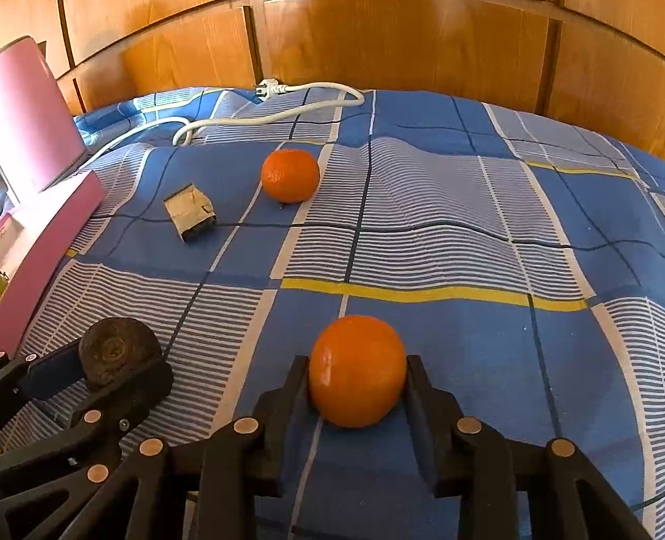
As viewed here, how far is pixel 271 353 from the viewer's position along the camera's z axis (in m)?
0.13

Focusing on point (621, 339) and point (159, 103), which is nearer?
point (621, 339)

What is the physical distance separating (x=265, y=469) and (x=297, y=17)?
1.466 ft

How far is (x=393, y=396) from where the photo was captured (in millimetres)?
99

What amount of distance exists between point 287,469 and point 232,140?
11.01 inches

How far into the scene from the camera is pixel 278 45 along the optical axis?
1.134ft

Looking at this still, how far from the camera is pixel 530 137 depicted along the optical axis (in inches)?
10.53

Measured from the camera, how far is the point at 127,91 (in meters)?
0.40

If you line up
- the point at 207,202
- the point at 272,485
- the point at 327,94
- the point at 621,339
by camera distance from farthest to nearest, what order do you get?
the point at 327,94 → the point at 207,202 → the point at 621,339 → the point at 272,485

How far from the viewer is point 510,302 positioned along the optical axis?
13.9 cm

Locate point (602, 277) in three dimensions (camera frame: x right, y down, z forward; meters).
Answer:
(0.158, 0.003, 0.140)

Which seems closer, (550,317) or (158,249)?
(550,317)

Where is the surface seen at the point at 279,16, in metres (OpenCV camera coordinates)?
(-0.075, -0.326, 0.315)

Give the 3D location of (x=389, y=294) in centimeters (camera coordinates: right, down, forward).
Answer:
(2.7, 1.2, 15.0)

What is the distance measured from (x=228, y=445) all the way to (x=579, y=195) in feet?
0.92

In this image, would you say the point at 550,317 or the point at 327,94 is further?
the point at 327,94

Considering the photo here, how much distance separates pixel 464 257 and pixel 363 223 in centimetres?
6.3

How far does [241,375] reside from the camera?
127 mm

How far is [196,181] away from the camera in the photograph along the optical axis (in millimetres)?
236

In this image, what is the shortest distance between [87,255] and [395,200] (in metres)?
0.23

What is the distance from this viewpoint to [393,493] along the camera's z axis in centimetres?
8.7

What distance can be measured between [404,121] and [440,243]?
6.87 inches

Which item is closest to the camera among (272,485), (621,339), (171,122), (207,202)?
(272,485)
